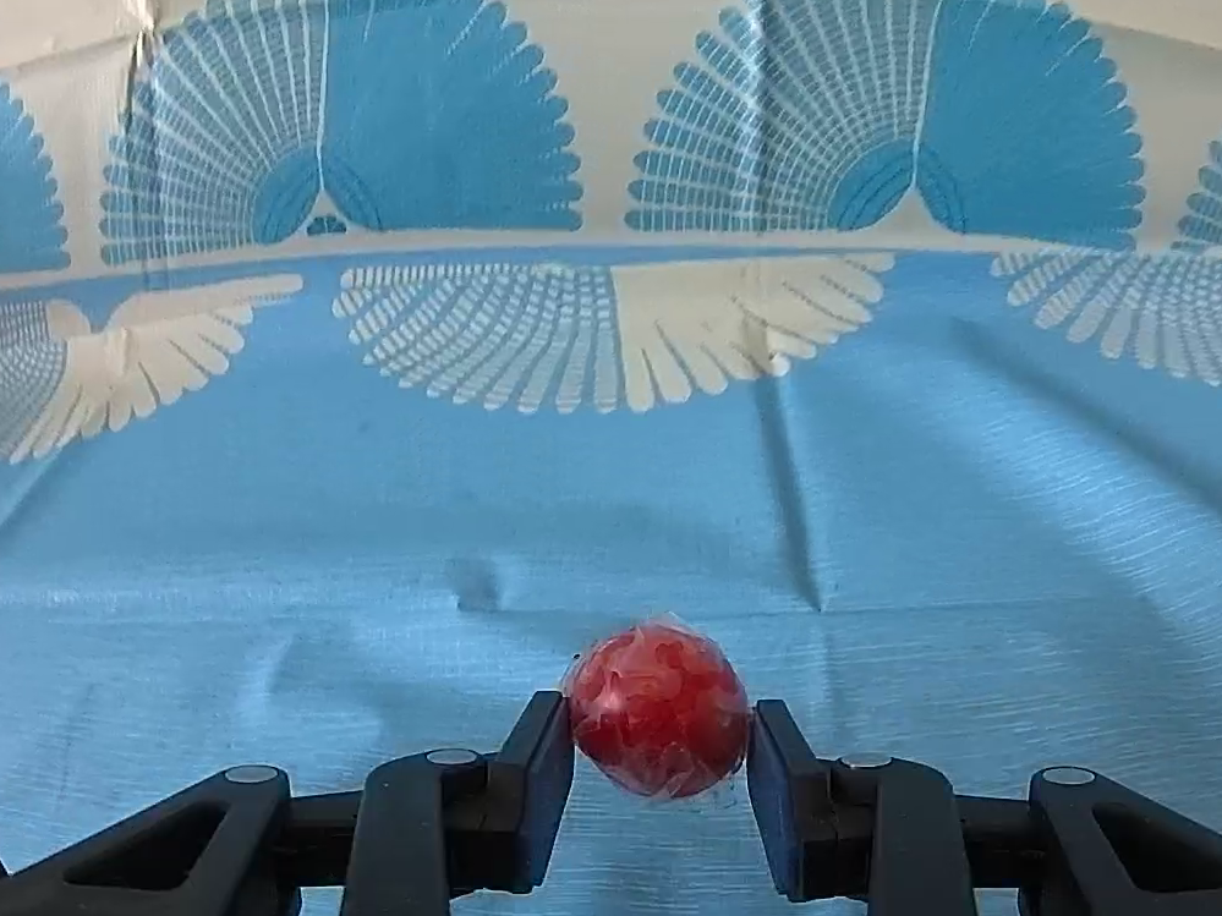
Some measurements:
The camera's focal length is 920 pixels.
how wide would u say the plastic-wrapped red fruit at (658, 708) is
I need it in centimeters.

roughly 2.4 cm

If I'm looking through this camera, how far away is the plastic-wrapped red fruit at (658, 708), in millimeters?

roughly 126 mm

